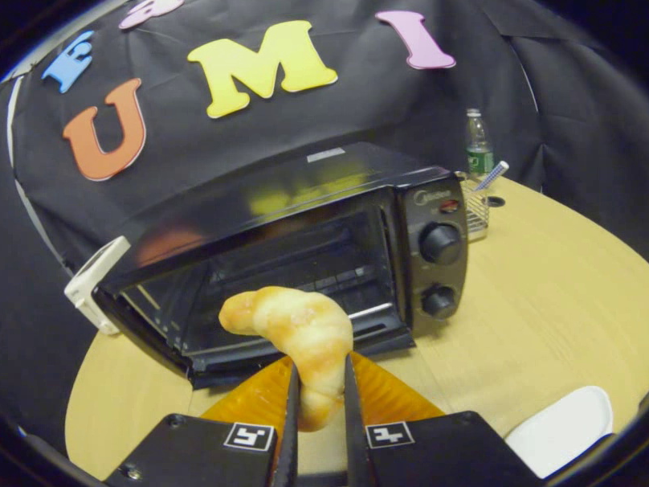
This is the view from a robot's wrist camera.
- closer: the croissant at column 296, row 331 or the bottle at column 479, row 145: The croissant.
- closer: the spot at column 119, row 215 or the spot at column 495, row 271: The spot at column 495, row 271.
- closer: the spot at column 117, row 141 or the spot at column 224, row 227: The spot at column 224, row 227.
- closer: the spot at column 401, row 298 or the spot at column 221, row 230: The spot at column 221, row 230.
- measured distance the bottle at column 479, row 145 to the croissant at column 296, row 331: 0.559 meters.
